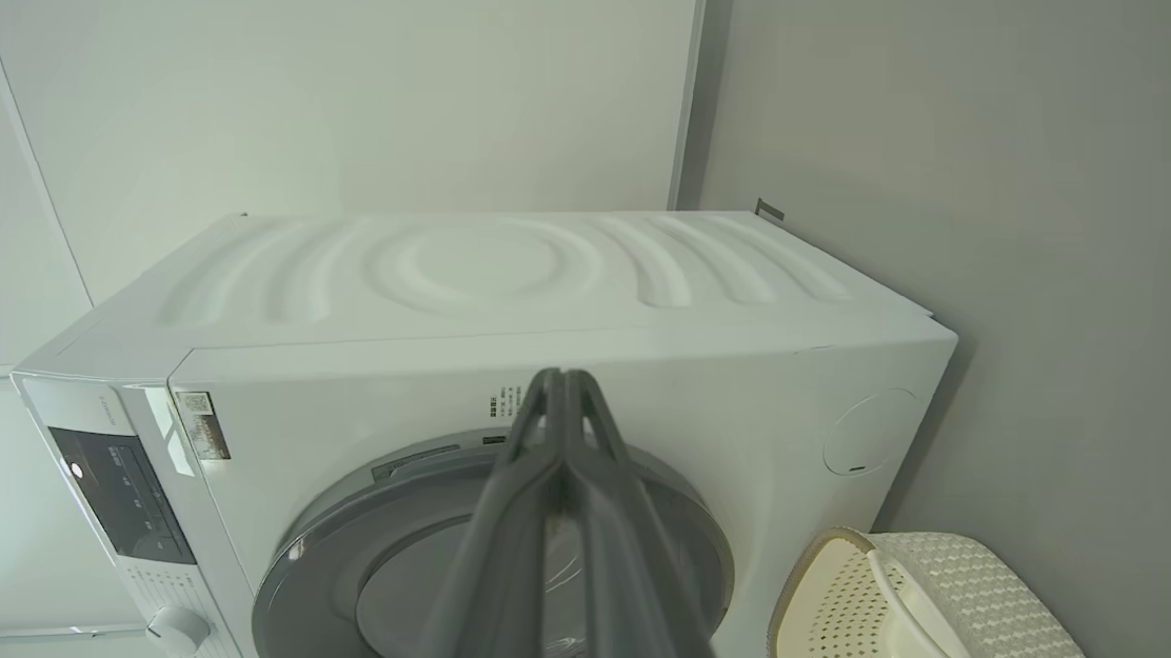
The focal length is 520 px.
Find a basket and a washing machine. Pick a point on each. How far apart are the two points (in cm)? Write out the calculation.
Basket: pixel (935, 634), depth ≈ 39.9 cm
Washing machine: pixel (503, 285), depth ≈ 52.7 cm
Difference in the image plane ≈ 45.8 cm
Depth difference = 52.7 - 39.9 = 12.8 cm
Total distance = √(difference in the image plane² + depth difference²) = √(45.8² + 12.8²) = 47.6 cm
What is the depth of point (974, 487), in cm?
48.8
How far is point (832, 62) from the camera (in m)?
0.680
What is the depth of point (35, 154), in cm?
82.4
